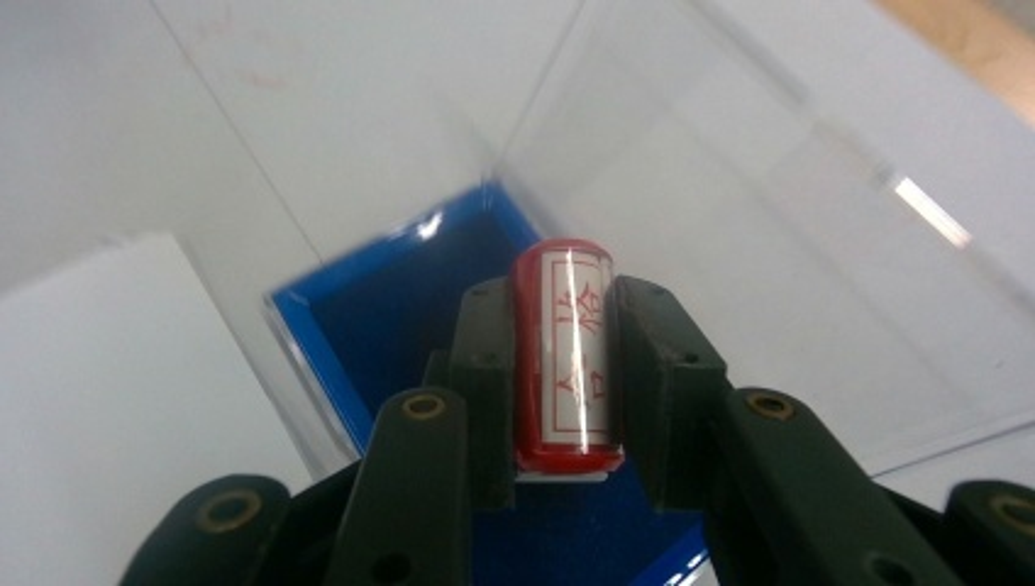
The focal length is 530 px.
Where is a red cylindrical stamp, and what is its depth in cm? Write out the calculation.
Pixel: (562, 274)
Edges: (562, 240), (569, 471)
Size in pixels = √((569 - 562)² + (471 - 240)²) = 231 px
Real size ≈ 4.0 cm
Distance from the camera = focal length × real size / size in pixels = 530 × 4.0 / 231 = 9.2 cm
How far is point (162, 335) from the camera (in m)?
0.165
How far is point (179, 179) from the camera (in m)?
0.192
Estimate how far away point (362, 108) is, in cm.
21.3
